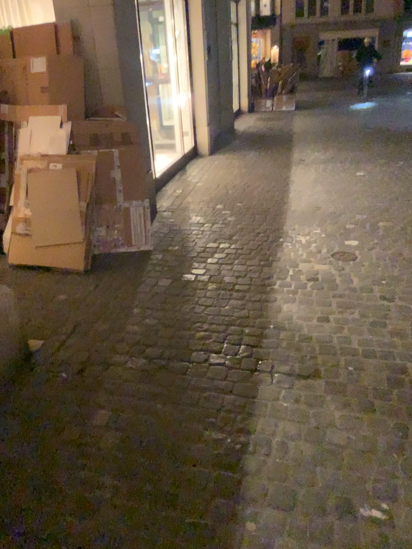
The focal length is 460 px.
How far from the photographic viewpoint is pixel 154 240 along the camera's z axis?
12.8 ft

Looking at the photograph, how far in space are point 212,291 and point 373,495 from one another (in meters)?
1.65

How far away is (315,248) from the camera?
11.7 ft

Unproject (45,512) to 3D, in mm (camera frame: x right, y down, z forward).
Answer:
(-534, 815, 1524)

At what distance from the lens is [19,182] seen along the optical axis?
3396 mm

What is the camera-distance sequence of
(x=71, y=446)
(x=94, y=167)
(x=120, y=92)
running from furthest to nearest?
1. (x=120, y=92)
2. (x=94, y=167)
3. (x=71, y=446)

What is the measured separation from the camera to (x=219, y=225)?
4172 mm

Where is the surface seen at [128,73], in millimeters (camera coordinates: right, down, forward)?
(-620, -1589, 3705)

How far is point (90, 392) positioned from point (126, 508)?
2.17 feet

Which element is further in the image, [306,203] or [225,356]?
[306,203]

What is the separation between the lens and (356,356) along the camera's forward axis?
2.27m

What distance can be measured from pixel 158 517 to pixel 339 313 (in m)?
1.59

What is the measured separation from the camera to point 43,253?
3312 mm

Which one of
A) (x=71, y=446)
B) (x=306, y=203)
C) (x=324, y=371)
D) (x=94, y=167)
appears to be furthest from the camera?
(x=306, y=203)

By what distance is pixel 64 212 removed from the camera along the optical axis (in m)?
3.28

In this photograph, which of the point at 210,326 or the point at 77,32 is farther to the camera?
the point at 77,32

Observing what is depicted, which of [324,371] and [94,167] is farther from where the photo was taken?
[94,167]

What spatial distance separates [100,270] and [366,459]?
2.27 m

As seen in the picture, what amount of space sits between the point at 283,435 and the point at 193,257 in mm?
1910

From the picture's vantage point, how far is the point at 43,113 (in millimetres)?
3549

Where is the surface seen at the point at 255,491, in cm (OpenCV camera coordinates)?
(17, 76, 157)

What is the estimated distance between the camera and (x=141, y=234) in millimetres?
3701

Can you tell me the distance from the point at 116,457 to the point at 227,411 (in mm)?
492
